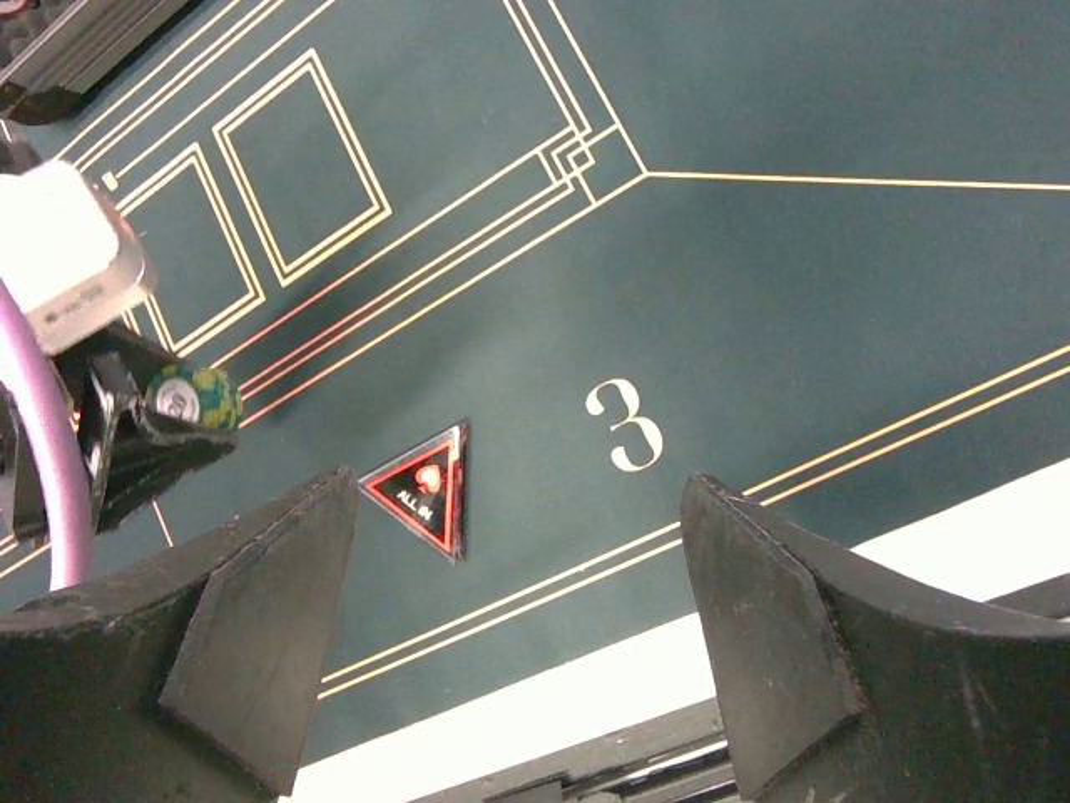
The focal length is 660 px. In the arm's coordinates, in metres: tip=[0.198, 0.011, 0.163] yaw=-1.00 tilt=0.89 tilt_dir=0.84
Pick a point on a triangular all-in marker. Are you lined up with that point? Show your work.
Triangular all-in marker: pixel (418, 485)
Going straight down, the gripper lands at: (634, 432)
Gap right in the image ≈ -0.109 m
Gap up in the image ≈ -0.030 m
Image right, in the arm's axes = (cos(yaw), sin(yaw)) = (cos(-1.00), sin(-1.00)) = (0.540, -0.841)
Image up, in the arm's axes = (-sin(yaw), cos(yaw)) = (0.841, 0.540)
Move = gap right · image right + gap up · image up = -0.109 · (0.540, -0.841) + (-0.030) · (0.841, 0.540) = (-0.084, 0.075) m
Goal = tip + move = (0.198, 0.011) + (-0.084, 0.075) = (0.114, 0.086) m
Distance to move = √((-0.084)² + 0.075²) = 0.113 m
Lined up (within 0.02 m)? 0.113 ≥ 0.02, so no
